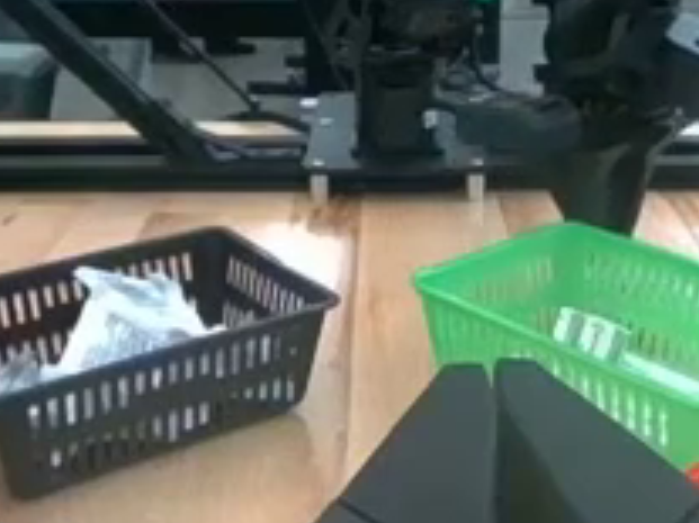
The point at (116, 133) is at a depth of 85 cm.
Of the point at (410, 102) and the point at (420, 261), the one with the larger depth is the point at (410, 102).
From the viewpoint of this photo, the point at (693, 426) is 39 cm away.
The vector from the point at (420, 261) to the point at (693, 426) has a length of 28 cm.
In this image, the depth of the point at (612, 352) is roughly 50 cm.
The point at (504, 288) appears at a camera distance of 52 cm.
